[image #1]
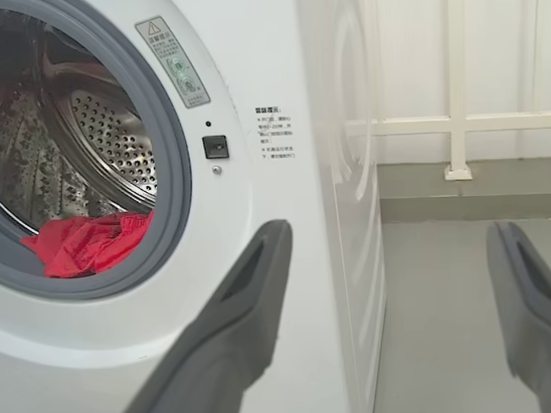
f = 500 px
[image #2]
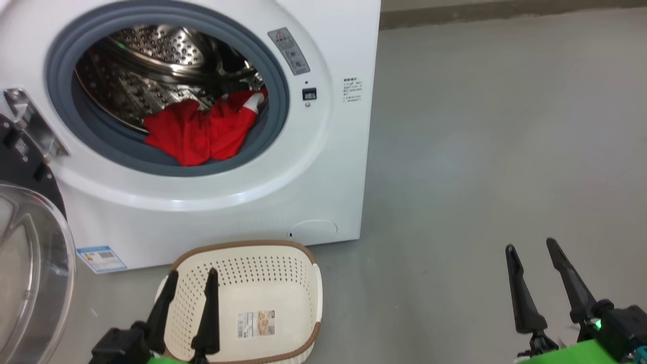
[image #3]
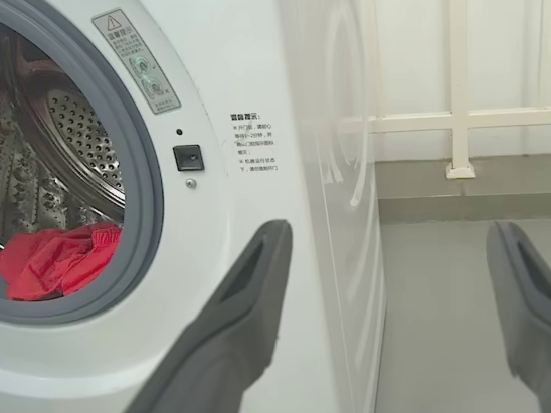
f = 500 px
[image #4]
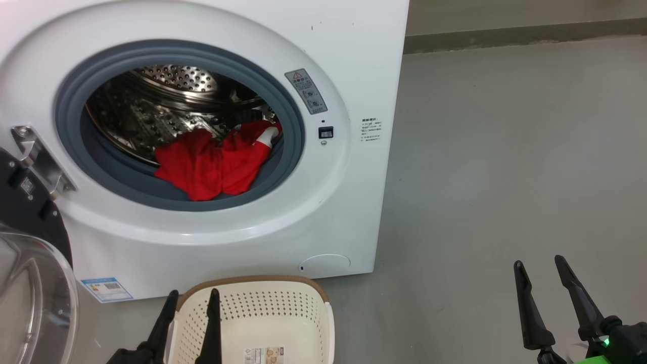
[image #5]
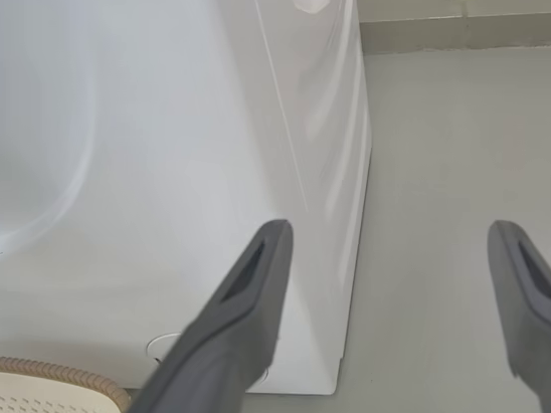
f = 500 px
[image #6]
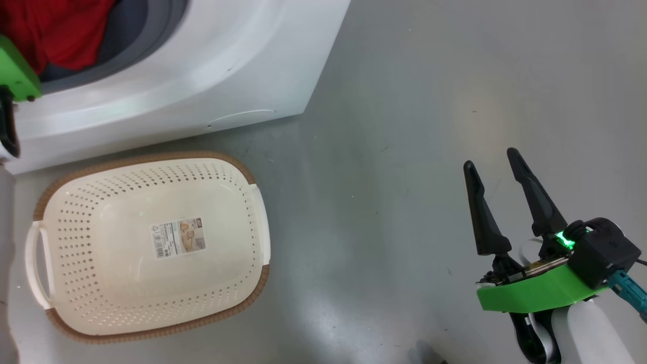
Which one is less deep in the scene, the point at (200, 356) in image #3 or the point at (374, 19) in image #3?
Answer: The point at (200, 356) in image #3.
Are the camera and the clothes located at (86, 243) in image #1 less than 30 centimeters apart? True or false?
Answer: False.
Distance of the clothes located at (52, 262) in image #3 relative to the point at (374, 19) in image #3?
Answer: About 94 centimeters.
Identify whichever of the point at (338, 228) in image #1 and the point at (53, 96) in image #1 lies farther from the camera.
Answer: The point at (53, 96) in image #1.
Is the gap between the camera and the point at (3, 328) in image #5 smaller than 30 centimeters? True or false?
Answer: False.
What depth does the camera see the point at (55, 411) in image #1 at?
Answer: About 66 centimeters.
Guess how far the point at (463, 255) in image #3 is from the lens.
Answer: About 105 centimeters.
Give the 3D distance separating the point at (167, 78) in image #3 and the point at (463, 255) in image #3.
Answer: About 85 centimeters.
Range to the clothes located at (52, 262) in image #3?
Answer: About 58 centimeters.
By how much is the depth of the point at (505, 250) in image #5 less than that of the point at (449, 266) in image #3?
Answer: 93 centimeters.
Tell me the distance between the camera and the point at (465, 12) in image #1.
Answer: About 115 centimeters.
